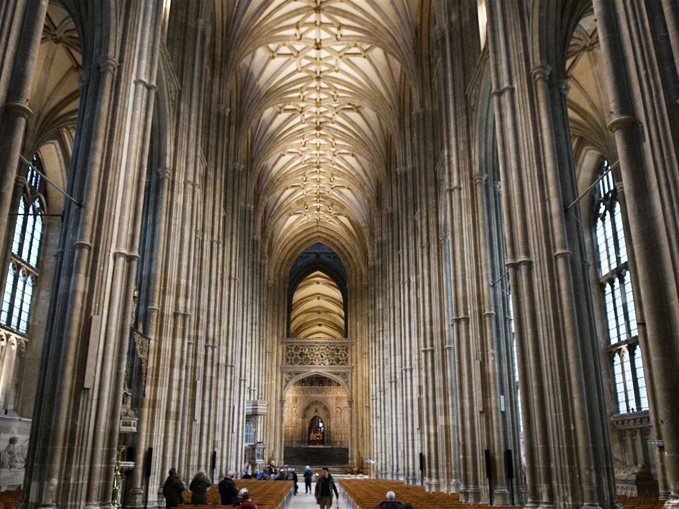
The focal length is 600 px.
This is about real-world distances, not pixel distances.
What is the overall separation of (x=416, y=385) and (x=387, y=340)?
904 centimetres

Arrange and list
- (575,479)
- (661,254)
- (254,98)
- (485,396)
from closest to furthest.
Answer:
(661,254)
(575,479)
(485,396)
(254,98)

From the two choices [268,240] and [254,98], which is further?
[268,240]

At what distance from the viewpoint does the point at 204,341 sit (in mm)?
22147

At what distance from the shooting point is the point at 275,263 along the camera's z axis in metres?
51.8

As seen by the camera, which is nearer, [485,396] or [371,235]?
[485,396]

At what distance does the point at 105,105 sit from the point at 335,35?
20.4 metres

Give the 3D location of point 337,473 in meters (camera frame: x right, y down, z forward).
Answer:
(-0.18, 17.44, 47.67)

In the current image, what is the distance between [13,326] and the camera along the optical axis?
22.1 meters

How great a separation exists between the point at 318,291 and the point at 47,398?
5670 centimetres

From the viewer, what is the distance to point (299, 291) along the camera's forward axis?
6565 centimetres

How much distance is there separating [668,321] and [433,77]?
1982 cm

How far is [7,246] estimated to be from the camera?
17954 millimetres

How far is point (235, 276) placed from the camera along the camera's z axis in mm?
30502

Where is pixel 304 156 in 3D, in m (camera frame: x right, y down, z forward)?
(-2.55, -7.10, 43.29)

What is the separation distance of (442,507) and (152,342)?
9113 millimetres

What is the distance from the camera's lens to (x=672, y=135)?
7657mm

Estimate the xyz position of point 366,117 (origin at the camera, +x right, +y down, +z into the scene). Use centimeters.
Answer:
(166, -860, 3759)

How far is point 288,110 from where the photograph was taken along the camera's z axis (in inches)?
1481

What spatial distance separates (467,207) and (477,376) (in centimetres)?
521

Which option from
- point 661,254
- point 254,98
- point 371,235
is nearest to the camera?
point 661,254

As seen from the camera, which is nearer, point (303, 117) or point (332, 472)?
point (303, 117)

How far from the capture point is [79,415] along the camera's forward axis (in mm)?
10560
